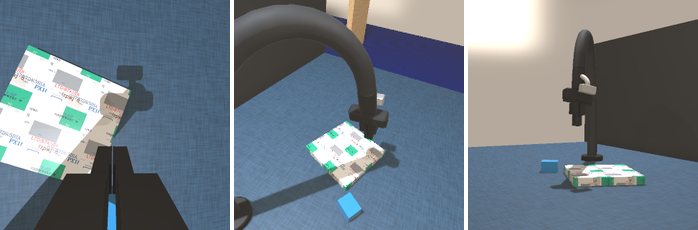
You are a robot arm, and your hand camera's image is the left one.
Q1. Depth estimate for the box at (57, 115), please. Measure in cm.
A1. 22

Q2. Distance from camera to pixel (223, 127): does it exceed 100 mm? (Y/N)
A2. Y.

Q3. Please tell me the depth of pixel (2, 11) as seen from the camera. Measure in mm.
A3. 231

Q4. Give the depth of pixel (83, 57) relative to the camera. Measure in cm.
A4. 25

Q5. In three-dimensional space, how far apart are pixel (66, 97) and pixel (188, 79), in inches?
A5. 11

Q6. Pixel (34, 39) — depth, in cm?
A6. 24

